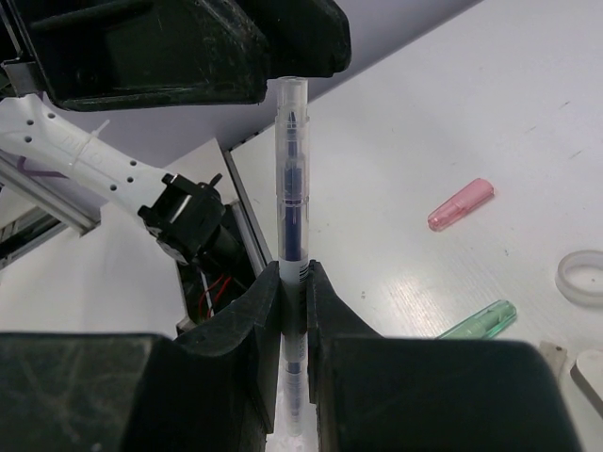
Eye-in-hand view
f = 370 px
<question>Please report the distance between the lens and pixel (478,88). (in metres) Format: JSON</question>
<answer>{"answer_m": 0.540}</answer>
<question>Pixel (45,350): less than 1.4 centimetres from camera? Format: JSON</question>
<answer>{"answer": false}</answer>
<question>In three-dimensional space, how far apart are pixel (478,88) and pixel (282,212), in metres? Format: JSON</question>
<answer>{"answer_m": 0.535}</answer>
